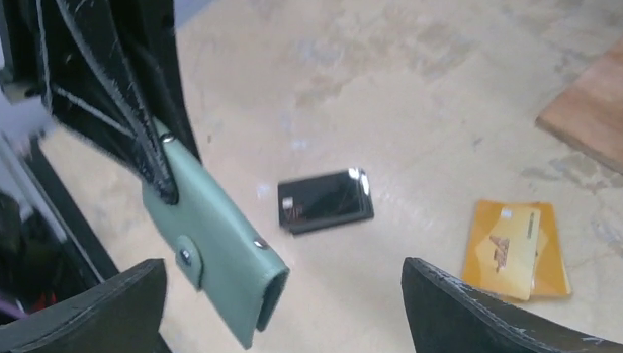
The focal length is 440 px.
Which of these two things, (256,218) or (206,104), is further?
(206,104)

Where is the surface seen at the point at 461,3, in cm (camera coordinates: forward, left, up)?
(57.0, -18.8, 21.7)

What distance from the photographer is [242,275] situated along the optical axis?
189 millimetres

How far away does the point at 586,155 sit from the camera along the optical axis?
42.7 centimetres

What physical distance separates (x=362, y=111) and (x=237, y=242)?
361 millimetres

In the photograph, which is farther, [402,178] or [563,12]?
[563,12]

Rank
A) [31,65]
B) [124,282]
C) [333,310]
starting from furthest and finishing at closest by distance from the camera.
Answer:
1. [333,310]
2. [31,65]
3. [124,282]

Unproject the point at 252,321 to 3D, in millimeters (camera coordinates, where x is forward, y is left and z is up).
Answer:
(195, 27, -65)

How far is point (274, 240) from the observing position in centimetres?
45.8

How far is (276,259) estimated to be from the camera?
0.589 ft

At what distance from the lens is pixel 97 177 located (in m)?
0.566

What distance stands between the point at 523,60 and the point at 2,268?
583mm

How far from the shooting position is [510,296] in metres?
0.369

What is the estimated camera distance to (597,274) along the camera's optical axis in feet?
1.219

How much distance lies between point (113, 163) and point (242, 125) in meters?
0.183

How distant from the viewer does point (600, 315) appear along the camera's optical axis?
35.5 centimetres

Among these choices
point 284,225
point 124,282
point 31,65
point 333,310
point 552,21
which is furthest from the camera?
point 552,21

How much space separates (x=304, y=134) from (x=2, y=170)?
0.457 m

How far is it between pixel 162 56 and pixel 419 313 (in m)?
0.159

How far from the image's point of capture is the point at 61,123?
8.60 inches

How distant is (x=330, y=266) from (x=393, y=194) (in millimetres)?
99

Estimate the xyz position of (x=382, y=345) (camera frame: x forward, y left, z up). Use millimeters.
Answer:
(380, -62, -148)

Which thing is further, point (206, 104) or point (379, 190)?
point (206, 104)
